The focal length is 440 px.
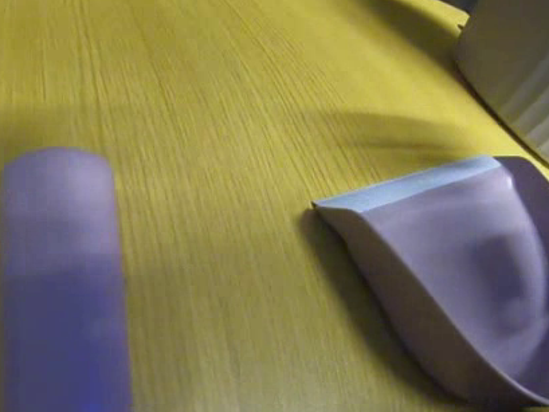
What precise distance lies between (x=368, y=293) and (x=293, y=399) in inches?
2.88

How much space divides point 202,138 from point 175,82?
52mm

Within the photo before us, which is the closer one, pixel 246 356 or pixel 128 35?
pixel 246 356

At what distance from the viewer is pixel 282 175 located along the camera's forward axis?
23.6 centimetres

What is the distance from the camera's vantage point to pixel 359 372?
7.47 inches

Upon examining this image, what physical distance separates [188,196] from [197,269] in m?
0.04

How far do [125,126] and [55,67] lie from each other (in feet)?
0.23

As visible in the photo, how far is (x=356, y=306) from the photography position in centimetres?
20.8

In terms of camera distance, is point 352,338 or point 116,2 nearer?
point 352,338

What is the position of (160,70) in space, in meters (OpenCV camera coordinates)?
(-0.062, -0.098, 0.254)

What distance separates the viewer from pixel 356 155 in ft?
0.89

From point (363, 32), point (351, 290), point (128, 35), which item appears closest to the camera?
point (351, 290)

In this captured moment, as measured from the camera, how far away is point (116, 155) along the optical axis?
0.20 m

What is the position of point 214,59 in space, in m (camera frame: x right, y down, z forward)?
(-0.030, -0.112, 0.278)

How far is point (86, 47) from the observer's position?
0.25 m

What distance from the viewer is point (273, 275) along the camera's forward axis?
19.9 centimetres

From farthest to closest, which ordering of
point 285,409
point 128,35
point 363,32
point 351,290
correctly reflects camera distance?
point 363,32
point 128,35
point 351,290
point 285,409

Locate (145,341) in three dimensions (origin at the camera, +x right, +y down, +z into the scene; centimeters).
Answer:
(-5.0, 6.2, 15.8)

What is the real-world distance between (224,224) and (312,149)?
0.09 meters

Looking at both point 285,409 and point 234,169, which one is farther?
point 234,169

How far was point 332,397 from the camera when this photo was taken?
0.18 meters

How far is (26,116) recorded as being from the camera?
200 mm

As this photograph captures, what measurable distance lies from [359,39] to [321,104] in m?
0.14
